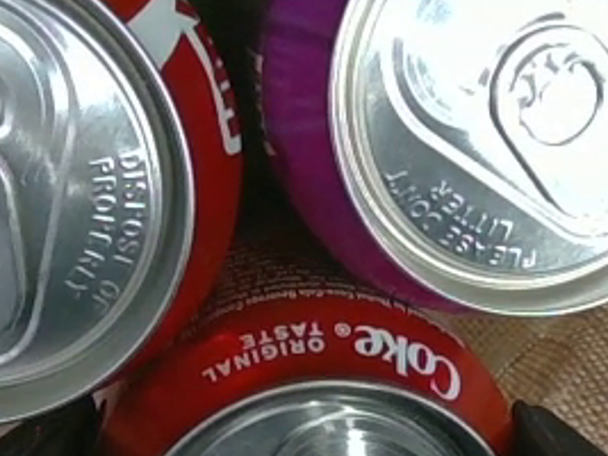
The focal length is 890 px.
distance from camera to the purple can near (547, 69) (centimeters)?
10

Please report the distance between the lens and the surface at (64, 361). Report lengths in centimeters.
10

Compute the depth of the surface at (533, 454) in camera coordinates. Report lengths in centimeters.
12

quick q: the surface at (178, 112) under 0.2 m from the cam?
Yes

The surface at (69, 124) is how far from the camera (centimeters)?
10

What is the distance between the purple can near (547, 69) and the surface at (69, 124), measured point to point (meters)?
0.05

